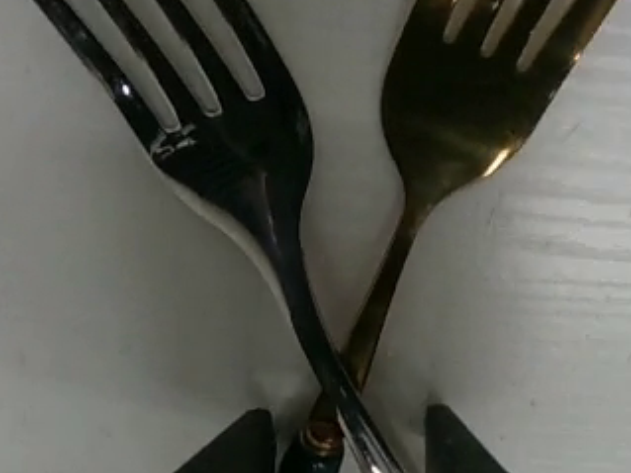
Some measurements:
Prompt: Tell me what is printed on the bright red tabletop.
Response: The surface is not bright red but whitish or pale grey, and no print is visible on it.

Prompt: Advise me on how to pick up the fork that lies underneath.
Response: Lift the dark fork off first, then grasp the gold one by its narrow neck.

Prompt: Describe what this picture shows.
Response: A shiny dark fork crosses over a gold-coloured fork on a pale surface, with dark gripper tips at the bottom edge.

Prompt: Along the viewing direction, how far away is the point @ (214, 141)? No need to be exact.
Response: 0.12 m.

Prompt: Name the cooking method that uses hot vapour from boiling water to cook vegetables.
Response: Steaming

